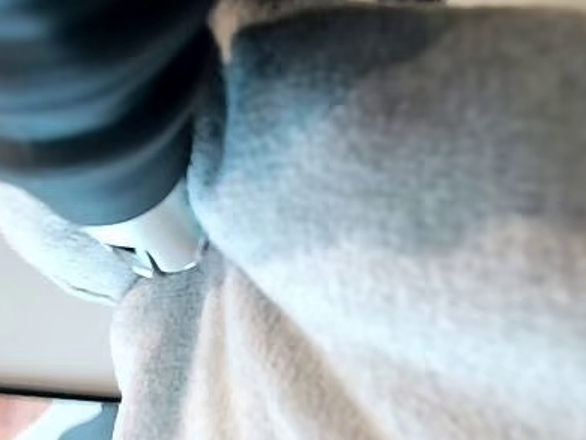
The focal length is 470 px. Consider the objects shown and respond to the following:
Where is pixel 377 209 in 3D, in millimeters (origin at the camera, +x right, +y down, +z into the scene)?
(15, -2, 88)

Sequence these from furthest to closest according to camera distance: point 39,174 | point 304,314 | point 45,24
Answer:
point 304,314, point 39,174, point 45,24

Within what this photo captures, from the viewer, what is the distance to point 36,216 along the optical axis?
0.10m

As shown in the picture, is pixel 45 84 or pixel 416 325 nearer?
pixel 45 84

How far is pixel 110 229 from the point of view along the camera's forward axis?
98 millimetres

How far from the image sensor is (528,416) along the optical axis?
0.270 feet

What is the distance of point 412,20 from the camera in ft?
0.28

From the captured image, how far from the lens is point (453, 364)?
0.09 metres

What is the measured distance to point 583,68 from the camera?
79 mm

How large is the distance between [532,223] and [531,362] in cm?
2.2

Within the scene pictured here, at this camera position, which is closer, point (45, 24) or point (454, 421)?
point (45, 24)

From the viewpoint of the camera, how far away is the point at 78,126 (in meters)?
0.07

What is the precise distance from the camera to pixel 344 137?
8.8 cm

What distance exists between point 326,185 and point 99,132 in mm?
42

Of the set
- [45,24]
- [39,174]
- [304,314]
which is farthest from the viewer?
[304,314]

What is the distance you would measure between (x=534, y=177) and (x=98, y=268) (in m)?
0.09

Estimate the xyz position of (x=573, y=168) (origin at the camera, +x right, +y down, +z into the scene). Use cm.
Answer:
(4.2, -0.8, 8.1)

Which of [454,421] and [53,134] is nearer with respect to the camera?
[53,134]

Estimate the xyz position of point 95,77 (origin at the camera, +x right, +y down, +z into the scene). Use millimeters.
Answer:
(-25, -19, 57)

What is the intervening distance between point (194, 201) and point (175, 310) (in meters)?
0.03

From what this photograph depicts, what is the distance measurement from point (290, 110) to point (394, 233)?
1.15 inches

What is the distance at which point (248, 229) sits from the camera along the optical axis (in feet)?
0.32

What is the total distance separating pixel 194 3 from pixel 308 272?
53mm
